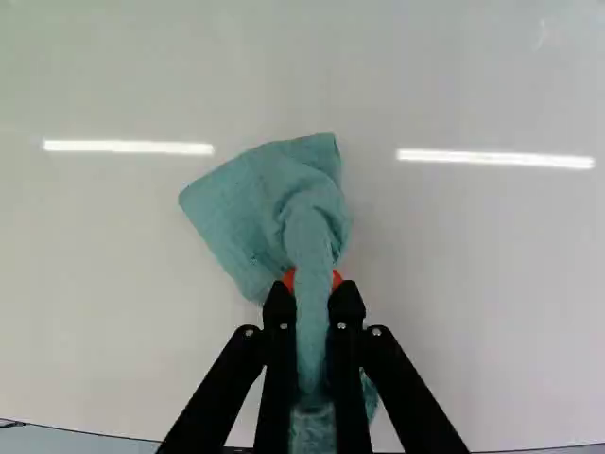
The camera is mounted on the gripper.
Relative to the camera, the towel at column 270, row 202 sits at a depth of 168 millimetres.
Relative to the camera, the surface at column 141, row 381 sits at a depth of 209 millimetres.
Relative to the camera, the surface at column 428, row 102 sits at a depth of 214 millimetres.
